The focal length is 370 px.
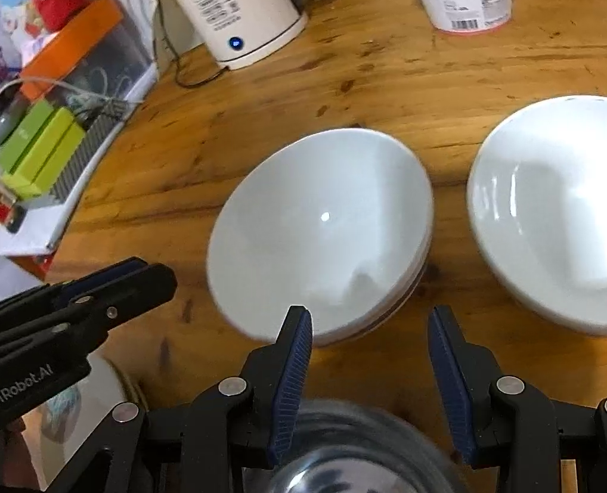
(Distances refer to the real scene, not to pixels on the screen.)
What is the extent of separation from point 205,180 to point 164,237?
65mm

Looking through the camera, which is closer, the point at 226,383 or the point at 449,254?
the point at 226,383

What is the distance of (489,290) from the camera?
0.17 m

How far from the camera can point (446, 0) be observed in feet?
0.83

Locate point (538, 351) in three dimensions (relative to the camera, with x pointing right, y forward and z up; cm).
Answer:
(10.6, 13.9, -5.1)

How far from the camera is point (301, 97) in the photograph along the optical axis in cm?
33.2

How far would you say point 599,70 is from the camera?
18.9 centimetres

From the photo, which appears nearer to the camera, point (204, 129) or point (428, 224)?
point (428, 224)

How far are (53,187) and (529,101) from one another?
26.21 inches

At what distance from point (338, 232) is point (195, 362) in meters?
0.14

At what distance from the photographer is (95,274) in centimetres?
17.7

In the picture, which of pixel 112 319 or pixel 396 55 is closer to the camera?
pixel 112 319

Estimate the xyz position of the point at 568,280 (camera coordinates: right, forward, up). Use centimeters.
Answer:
(10.8, 12.3, -1.6)

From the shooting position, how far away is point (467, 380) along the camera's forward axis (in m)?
0.07

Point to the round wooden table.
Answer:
(576,43)

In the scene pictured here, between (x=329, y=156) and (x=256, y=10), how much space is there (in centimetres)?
32.2

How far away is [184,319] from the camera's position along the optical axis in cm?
25.6

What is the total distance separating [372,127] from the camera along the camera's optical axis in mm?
264
